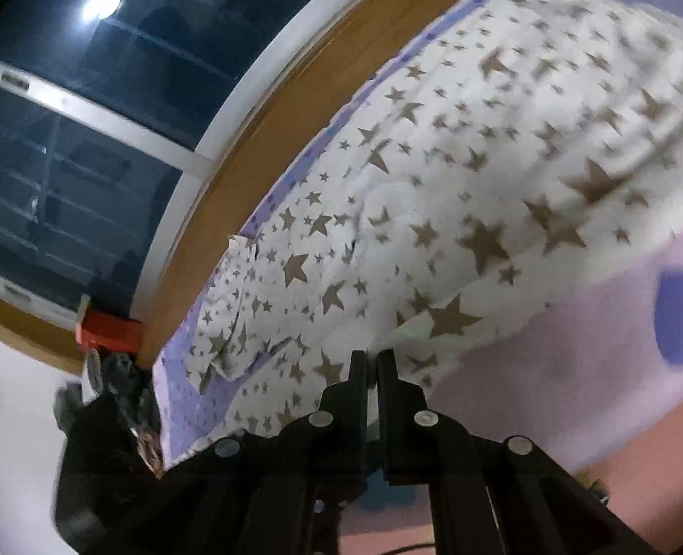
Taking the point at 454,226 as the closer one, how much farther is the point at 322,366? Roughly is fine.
Depth difference is 4 cm.

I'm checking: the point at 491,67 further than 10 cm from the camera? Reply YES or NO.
YES

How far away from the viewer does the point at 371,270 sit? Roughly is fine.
Around 20 cm.

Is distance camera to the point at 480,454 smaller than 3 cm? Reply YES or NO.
NO

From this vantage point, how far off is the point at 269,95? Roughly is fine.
Somewhere near 36 cm.

